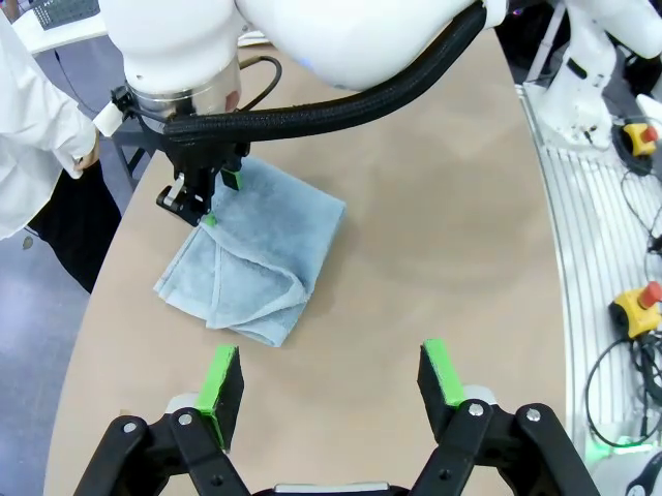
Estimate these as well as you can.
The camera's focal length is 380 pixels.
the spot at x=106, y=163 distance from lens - 1.712 m
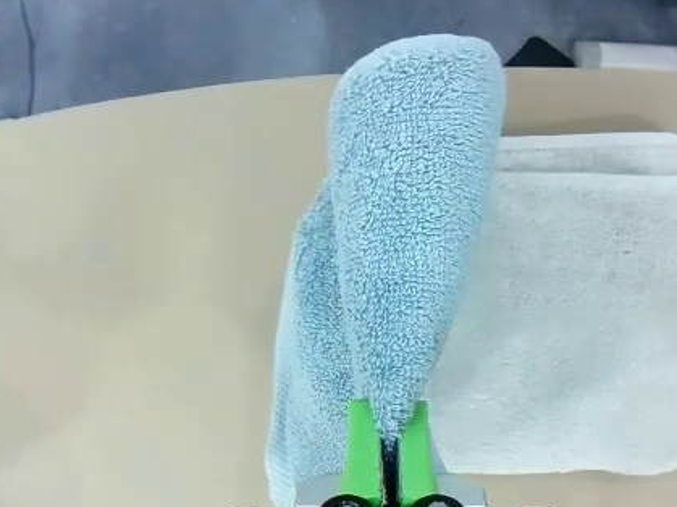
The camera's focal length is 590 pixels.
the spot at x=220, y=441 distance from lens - 0.379 m
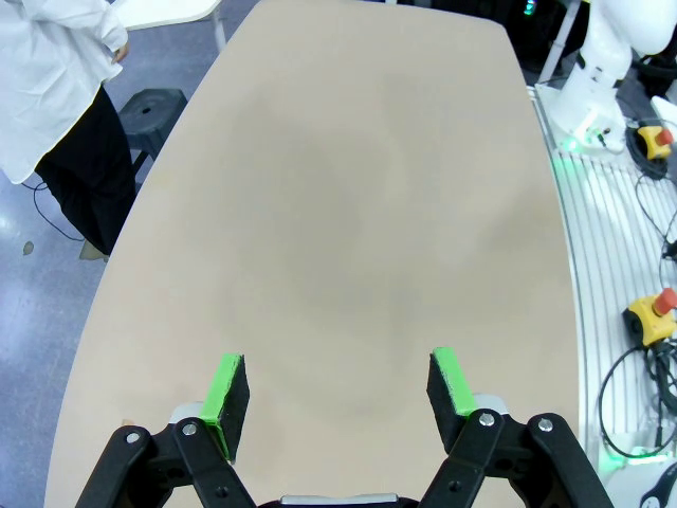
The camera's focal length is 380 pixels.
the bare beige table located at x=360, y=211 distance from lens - 0.478 m
